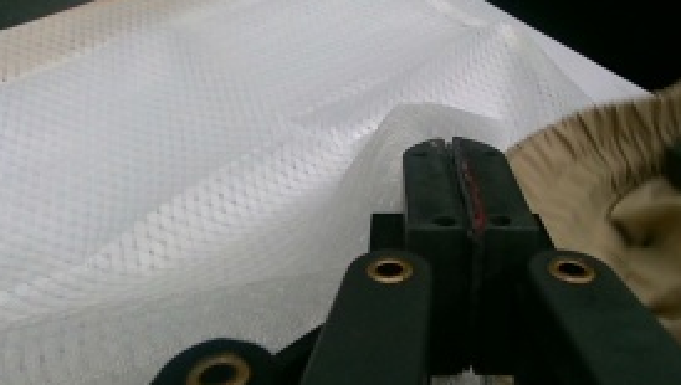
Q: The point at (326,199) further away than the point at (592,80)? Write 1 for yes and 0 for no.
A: 0
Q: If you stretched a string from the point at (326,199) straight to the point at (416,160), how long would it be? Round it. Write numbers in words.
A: Seven inches.
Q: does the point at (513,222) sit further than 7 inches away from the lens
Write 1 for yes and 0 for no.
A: 0
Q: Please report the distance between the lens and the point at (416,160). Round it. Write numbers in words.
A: Five inches.
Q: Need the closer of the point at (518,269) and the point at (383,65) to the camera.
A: The point at (518,269).
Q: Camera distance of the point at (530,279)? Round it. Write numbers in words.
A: Three inches.
